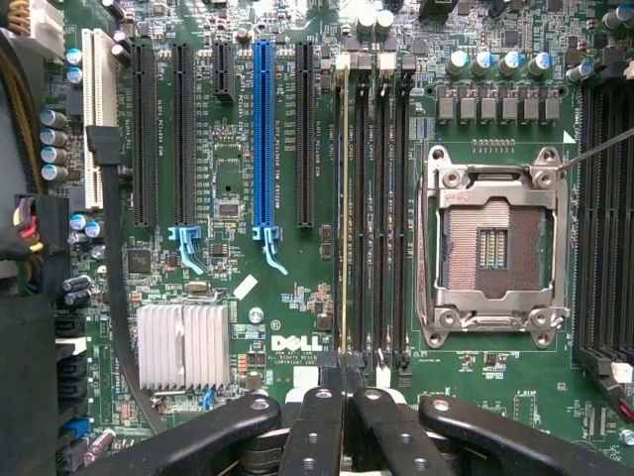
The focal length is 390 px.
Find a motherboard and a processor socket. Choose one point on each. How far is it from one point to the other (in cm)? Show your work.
Motherboard: at (344, 182), depth: about 19.3 cm
Processor socket: at (491, 270), depth: about 19.9 cm
Offset across the image: about 8.8 cm
Depth offset = 19.9 - 19.3 = 0.6 cm
Straight-line distance = sqrt(offset across the image^2 + depth offset^2) = sqrt(8.8^2 + 0.6^2) = 8.8 cm
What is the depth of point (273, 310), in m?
0.205
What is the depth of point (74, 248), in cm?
20.4
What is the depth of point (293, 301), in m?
0.204
